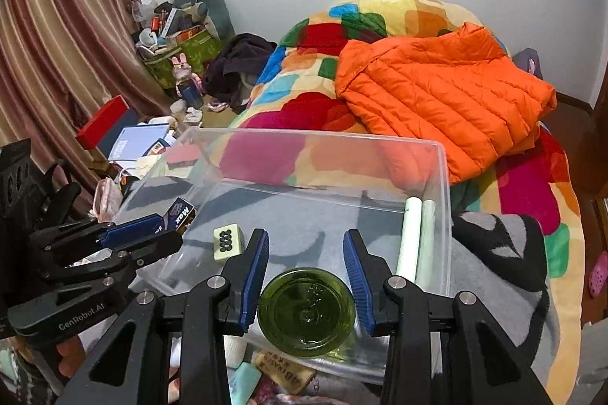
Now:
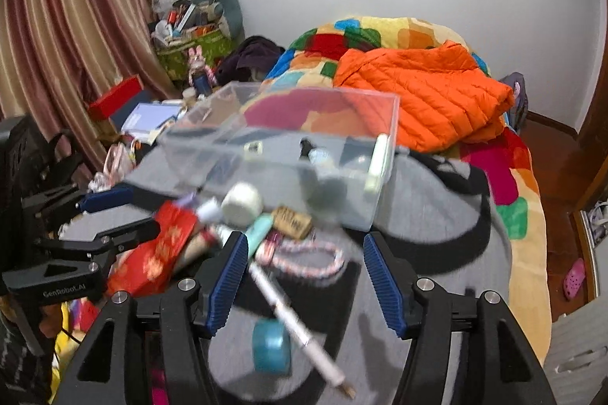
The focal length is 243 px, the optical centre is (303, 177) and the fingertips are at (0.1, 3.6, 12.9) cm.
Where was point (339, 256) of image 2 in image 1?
out of view
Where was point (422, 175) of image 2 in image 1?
[472, 271]
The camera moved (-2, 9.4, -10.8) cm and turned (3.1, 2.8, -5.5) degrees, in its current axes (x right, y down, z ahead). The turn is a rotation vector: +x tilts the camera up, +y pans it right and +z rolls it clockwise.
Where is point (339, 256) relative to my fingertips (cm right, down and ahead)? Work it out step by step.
In image 1: out of view, so can't triangulate
Depth by eye ~ 19.8 cm
Right of the camera ~ 3.1 cm
Down from the camera ~ 6.8 cm
From the fingertips = (right, down, depth) - fingertips = (3.1, 6.8, 19.8) - (0.1, 3.6, 12.9) = (3.0, 3.2, 6.9) cm
Would the fingertips close on that exact spot? no
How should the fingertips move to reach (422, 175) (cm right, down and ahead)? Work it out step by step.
In image 1: (472, 271)
Lens distortion: too large to triangulate
Depth by eye ~ 25.4 cm
Right of the camera ~ 13.6 cm
Down from the camera ~ -0.3 cm
From the fingertips = (right, down, depth) - fingertips = (13.6, -0.3, 25.4) - (0.1, 3.6, 12.9) = (13.5, -3.9, 12.5) cm
Would the fingertips close on that exact spot? no
